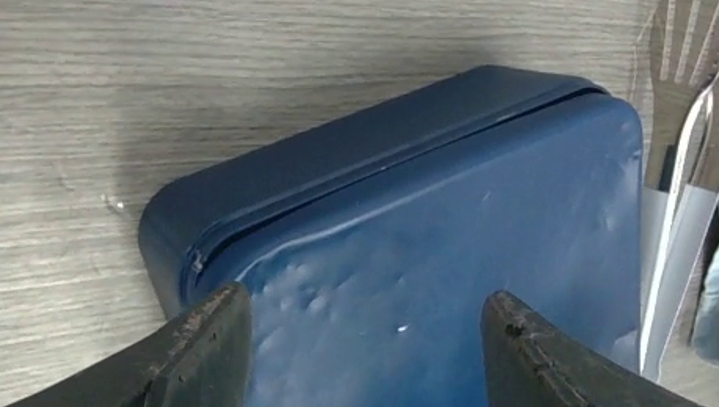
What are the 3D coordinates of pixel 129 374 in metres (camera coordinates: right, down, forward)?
(-0.032, 0.024, 0.094)

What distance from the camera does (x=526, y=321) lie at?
4.59 inches

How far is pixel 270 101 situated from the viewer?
259 millimetres

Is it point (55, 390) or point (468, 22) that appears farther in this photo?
point (468, 22)

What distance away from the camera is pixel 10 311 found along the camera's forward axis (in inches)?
9.08

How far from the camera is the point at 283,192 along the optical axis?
213mm

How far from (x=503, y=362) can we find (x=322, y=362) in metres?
0.113

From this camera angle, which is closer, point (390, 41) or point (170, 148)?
point (170, 148)

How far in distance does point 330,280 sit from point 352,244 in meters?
0.013

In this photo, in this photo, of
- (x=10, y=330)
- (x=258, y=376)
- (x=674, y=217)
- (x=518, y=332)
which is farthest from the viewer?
(x=674, y=217)

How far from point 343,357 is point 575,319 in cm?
10.9

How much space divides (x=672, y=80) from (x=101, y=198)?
0.928 ft

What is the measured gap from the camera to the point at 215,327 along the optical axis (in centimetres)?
11.6

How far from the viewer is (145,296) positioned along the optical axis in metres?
0.253

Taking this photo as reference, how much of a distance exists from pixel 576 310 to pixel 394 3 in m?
0.146

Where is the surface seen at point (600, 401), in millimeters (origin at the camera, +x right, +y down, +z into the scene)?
(29, 24, 80)

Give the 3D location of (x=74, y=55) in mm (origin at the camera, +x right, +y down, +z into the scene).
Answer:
(-92, -48, 222)

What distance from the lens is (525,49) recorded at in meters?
0.315

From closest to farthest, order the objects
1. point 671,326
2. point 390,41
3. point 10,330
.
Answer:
point 10,330 < point 390,41 < point 671,326

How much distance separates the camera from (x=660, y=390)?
3.35 inches

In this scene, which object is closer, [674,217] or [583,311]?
[583,311]

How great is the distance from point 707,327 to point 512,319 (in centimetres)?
39.3

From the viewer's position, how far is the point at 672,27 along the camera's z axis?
346mm
